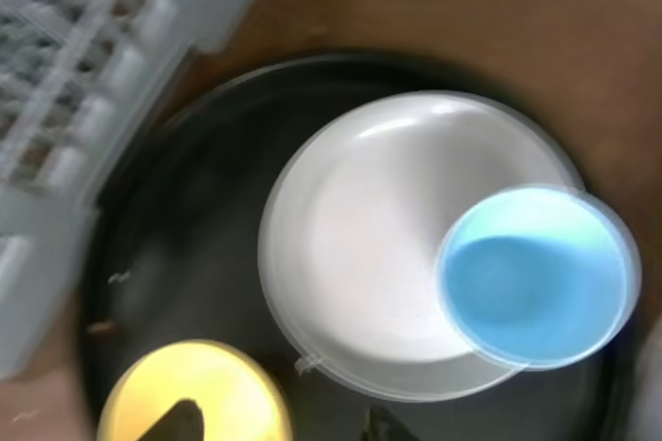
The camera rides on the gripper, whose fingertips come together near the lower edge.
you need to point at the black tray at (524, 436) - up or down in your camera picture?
Should be down.
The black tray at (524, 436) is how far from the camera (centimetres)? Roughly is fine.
27 centimeters, roughly.
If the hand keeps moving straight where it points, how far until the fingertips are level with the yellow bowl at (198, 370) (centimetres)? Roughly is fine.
Around 19 centimeters forward.
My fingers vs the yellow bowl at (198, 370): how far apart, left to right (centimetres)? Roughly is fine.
6 centimeters left.
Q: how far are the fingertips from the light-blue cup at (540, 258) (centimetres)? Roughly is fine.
21 centimeters away.
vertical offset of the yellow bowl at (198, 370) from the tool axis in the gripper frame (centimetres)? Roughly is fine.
Shift 13 centimeters down.
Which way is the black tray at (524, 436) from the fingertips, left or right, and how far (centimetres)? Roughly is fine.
It comes to 14 centimeters right.
